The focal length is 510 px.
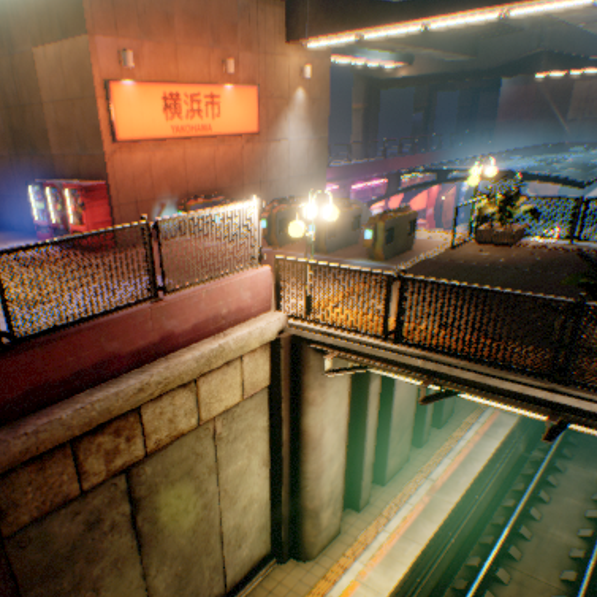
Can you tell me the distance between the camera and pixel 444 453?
16229 mm

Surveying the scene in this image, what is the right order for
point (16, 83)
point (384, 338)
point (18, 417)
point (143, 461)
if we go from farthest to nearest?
point (16, 83) > point (384, 338) > point (143, 461) > point (18, 417)

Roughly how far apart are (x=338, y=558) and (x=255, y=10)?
728 inches

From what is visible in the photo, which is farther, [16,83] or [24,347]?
[16,83]

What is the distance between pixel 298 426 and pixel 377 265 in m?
5.22

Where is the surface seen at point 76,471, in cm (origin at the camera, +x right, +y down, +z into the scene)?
(-316, 246, 661)

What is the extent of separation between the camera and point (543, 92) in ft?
177

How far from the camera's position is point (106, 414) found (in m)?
6.73

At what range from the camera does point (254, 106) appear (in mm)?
20289

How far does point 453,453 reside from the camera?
16.3 m

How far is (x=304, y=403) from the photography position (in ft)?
34.0

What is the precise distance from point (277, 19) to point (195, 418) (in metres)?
17.5

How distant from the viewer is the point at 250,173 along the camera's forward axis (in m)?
21.0

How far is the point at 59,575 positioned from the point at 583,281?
8845 mm

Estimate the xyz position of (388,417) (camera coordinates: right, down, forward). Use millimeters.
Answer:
(2409, 3313, 13886)

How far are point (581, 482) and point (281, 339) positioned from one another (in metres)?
13.1

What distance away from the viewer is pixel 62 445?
638 centimetres

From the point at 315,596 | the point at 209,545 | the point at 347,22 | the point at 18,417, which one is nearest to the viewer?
the point at 18,417

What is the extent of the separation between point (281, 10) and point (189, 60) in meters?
5.30

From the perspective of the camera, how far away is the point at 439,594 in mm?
12557

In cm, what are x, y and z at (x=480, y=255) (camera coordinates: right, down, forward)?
(479, -100, 1471)

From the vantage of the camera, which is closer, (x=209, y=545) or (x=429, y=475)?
(x=209, y=545)

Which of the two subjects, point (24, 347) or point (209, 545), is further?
point (209, 545)
